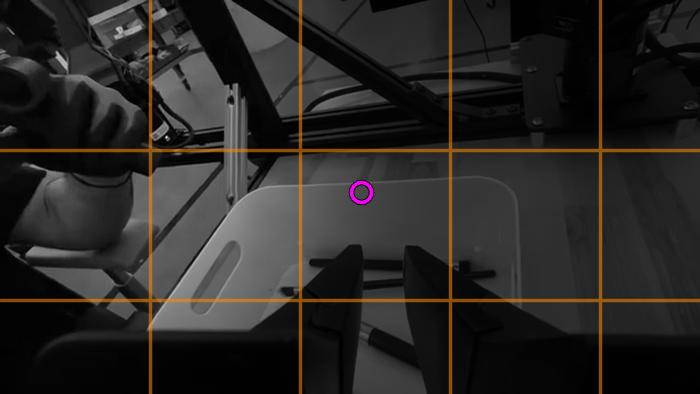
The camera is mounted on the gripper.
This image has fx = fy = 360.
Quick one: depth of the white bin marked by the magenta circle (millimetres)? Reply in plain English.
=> Relative to the camera, the white bin marked by the magenta circle sits at a depth of 253 millimeters.
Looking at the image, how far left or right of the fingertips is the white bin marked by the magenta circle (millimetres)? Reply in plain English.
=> To be in line with the white bin marked by the magenta circle, the fingertips should slide 3 millimeters left.
